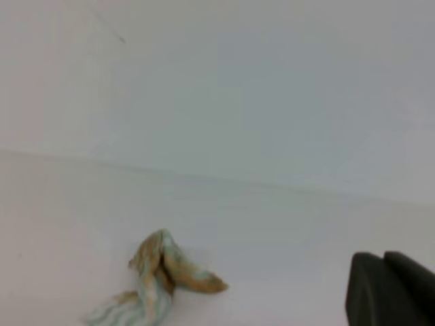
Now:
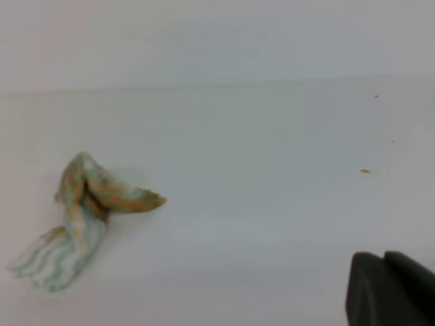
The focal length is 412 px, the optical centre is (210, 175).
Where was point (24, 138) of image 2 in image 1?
[110, 204]
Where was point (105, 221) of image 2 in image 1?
[172, 294]
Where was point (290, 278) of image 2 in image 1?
out of view
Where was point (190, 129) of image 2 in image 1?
[257, 222]
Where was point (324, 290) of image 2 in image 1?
out of view
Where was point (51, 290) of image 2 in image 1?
out of view
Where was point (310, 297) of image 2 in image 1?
out of view
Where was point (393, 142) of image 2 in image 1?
out of view
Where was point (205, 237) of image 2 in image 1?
out of view
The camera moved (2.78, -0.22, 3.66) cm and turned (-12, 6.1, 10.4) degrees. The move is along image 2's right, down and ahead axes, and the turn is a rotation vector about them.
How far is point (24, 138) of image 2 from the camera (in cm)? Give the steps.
Same point in image 1: (110, 204)
Lens distortion: small
Without the rotation = (110, 204) rotated by (12, -6.1, -10.4) degrees = (61, 140)
Disparity in x = 61 − 24 = 37 px
Pixels from centre = 61 − 210 = -149 px
Depth = (focal length × move right − pixels from centre × move ahead) / disparity = (412 × 2.78 − (-149) × 3.66) / 37 = (1145.36 − (-545.34)) / 37 = 1690.7 / 37 = 45.7 cm
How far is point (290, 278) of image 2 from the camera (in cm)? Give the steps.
Same point in image 1: out of view, so can't triangulate
Estimated depth ≈ 33.3 cm
